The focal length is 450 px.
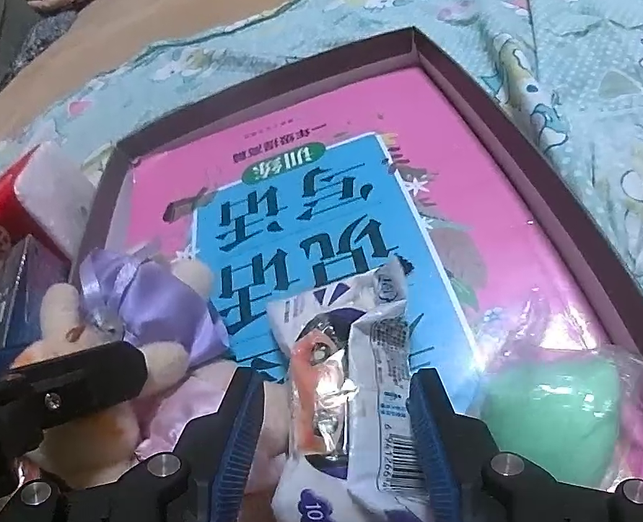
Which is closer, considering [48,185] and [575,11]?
[48,185]

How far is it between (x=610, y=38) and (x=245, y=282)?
0.924ft

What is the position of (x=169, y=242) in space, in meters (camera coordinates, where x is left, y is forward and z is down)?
(0.086, 0.242, -0.010)

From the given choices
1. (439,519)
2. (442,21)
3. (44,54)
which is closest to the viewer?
(439,519)

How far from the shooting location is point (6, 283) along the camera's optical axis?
17.4cm

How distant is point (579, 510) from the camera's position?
2.50 inches

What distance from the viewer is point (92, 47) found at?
713mm

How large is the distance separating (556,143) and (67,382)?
0.661 ft

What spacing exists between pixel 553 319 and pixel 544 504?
0.10 meters

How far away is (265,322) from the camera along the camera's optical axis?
186mm

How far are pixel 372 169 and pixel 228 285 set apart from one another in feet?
0.30

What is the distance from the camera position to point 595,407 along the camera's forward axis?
0.292 ft

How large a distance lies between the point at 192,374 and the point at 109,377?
38 mm

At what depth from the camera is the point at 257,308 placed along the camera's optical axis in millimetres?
192

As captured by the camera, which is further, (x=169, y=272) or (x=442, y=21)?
(x=442, y=21)

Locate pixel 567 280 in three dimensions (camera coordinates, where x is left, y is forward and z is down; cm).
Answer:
(-9.4, 15.2, 0.7)

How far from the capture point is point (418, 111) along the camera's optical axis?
242 mm

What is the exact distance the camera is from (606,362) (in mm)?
97

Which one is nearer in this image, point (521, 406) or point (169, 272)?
point (521, 406)

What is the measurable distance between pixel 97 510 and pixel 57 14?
2.01 meters

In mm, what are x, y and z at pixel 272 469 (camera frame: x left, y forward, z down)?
(15, 124, 63)

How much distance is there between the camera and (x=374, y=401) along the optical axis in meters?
0.12

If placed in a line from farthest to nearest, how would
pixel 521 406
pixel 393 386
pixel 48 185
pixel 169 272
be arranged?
pixel 48 185, pixel 169 272, pixel 393 386, pixel 521 406
